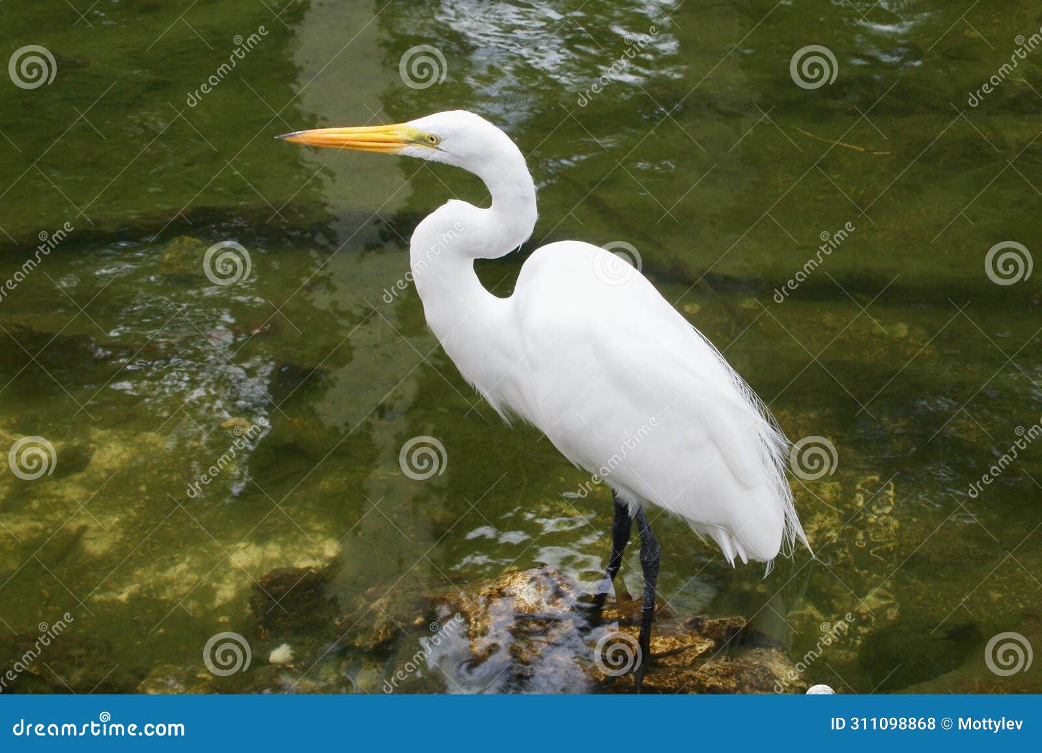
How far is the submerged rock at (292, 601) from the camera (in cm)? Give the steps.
Endpoints: (249, 601), (335, 602)
Actual size ≈ 34.6 cm
Apparent size = √((335 − 249)² + (602 − 601)²) = 86 px
Focal length ≈ 970 px
Depth = focal length × actual size ÷ apparent size = 970 × 34.6 ÷ 86 = 390.3 cm
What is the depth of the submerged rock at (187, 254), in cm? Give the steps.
Endpoints: (162, 254), (204, 254)
Actual size ≈ 23.9 cm
Apparent size = 204 − 162 = 42 px
Depth = focal length × actual size ÷ apparent size = 970 × 23.9 ÷ 42 = 552.0 cm
